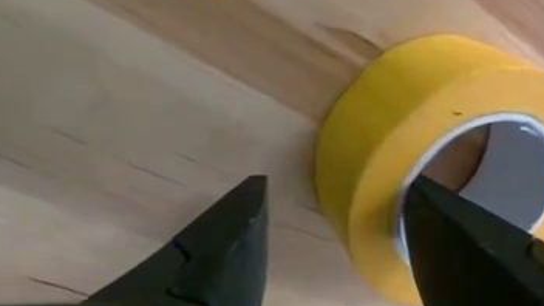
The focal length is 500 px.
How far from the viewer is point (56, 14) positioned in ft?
0.31

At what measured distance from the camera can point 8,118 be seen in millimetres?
101

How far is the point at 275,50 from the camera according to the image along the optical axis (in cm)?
10.8

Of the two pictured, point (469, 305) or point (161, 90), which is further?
point (161, 90)

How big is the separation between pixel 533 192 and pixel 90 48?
107 mm

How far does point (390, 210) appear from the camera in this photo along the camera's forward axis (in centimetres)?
10.6

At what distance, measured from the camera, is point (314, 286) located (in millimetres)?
144

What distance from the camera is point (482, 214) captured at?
8.4 cm

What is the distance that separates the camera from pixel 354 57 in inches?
4.47

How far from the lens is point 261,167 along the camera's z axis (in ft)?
0.40

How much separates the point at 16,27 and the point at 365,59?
7.2 cm

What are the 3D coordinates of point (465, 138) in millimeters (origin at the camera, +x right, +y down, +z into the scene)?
(51, -4, 131)

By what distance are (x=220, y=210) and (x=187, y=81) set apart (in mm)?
32

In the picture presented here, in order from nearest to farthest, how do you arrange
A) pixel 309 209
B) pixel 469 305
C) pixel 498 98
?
pixel 469 305
pixel 498 98
pixel 309 209

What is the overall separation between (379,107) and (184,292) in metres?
0.06

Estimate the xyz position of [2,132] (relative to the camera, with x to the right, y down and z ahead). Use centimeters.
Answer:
(-5.3, -0.4, 10.2)

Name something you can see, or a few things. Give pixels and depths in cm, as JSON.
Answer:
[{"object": "yellow tape roll", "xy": [456, 164], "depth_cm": 13.4}]

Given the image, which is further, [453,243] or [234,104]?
[234,104]
